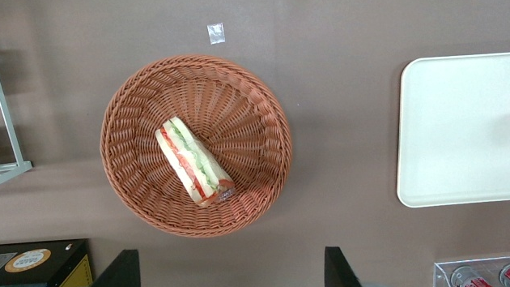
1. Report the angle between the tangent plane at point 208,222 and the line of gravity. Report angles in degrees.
roughly 29°
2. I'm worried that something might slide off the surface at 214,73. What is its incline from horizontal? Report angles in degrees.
roughly 64°
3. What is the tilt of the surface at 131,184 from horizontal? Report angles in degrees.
roughly 61°
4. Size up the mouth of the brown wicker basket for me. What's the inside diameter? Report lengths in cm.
roughly 27.3cm
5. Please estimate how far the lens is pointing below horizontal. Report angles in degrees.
roughly 76°
